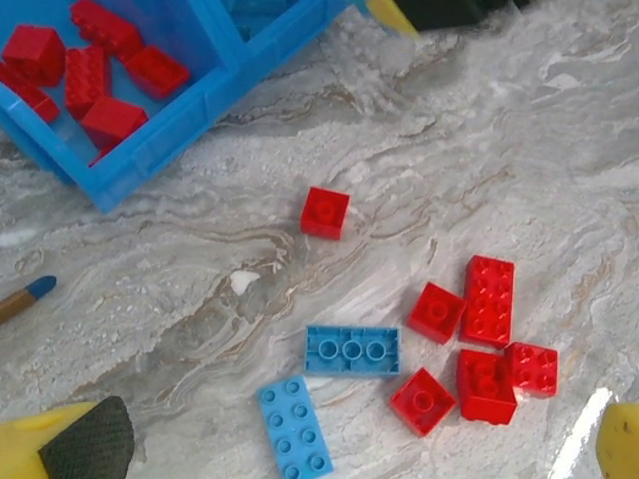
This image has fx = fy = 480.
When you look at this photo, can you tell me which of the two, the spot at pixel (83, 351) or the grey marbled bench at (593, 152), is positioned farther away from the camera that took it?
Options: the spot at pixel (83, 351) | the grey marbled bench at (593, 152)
the grey marbled bench at (593, 152)
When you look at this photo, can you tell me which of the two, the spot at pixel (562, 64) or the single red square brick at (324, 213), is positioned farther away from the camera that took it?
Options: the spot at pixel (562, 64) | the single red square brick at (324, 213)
the spot at pixel (562, 64)
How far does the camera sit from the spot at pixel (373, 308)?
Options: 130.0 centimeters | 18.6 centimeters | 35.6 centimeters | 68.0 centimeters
35.6 centimeters
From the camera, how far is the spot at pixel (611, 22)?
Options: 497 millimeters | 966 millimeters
497 millimeters
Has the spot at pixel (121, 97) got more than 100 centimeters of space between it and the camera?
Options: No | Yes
No
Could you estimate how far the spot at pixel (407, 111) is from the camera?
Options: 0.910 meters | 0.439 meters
0.439 meters
